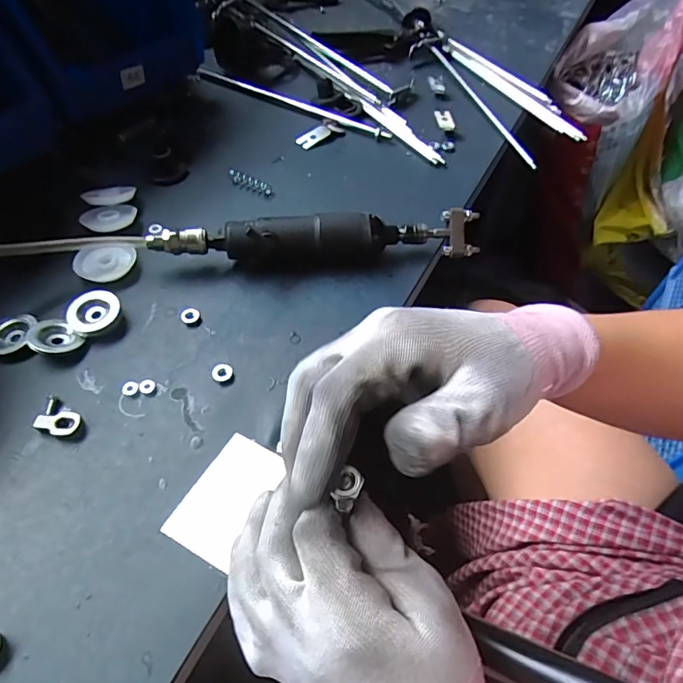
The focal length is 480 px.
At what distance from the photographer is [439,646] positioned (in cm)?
19.2

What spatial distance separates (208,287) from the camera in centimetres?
41.3

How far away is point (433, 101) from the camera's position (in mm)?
630

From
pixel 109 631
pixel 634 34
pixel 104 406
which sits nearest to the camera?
pixel 109 631

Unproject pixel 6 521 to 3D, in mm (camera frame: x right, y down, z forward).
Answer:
(-201, 108, 285)

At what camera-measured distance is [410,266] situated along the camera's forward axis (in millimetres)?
436

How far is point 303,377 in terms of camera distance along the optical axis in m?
0.20

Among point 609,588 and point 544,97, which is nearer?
point 609,588

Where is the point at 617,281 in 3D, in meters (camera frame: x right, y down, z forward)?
(0.596, -0.129, 1.026)

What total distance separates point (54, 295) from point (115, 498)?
194 mm

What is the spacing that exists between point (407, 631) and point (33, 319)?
0.35m

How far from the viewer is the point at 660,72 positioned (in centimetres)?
78.8

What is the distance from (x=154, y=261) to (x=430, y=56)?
549 mm

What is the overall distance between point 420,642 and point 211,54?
2.436ft

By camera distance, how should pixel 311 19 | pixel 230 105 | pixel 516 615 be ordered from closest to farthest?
pixel 516 615 → pixel 230 105 → pixel 311 19

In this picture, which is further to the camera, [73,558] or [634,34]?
[634,34]

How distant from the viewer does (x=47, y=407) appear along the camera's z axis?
327mm

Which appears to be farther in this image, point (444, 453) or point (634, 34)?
point (634, 34)

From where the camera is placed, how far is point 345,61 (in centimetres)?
65.8

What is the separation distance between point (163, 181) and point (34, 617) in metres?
0.40

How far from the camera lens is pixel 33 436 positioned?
1.050 feet

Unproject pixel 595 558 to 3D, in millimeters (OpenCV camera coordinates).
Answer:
(207, 176, 387)
